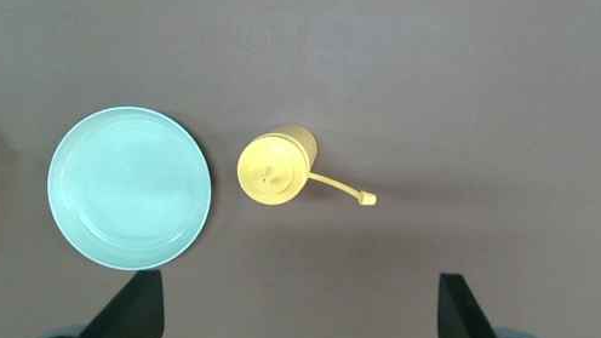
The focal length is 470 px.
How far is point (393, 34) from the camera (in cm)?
57.0
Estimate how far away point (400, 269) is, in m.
0.583
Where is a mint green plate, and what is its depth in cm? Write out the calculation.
Location: (130, 184)
Edge pixels: (47, 188), (210, 188)
Size in pixels = 210 - 47 = 163 px
True size: about 19.6 cm
Depth = focal length * true size / size in pixels = 470 * 19.6 / 163 = 56.5 cm
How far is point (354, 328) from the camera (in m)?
0.588
